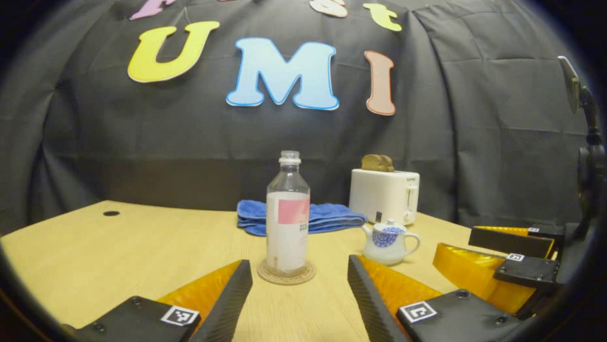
the surface at [357, 108] camera depth: 72 cm
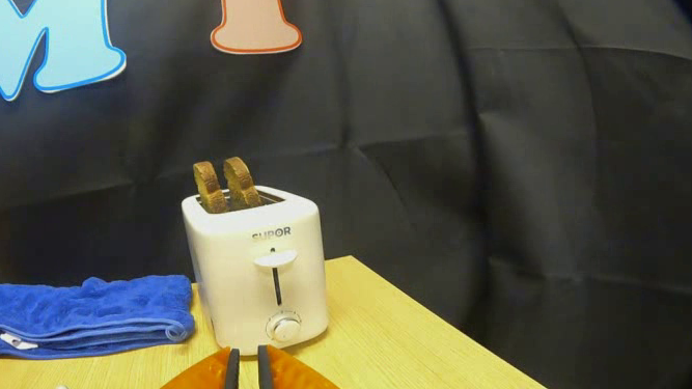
the surface at [22, 122] camera depth: 29 cm
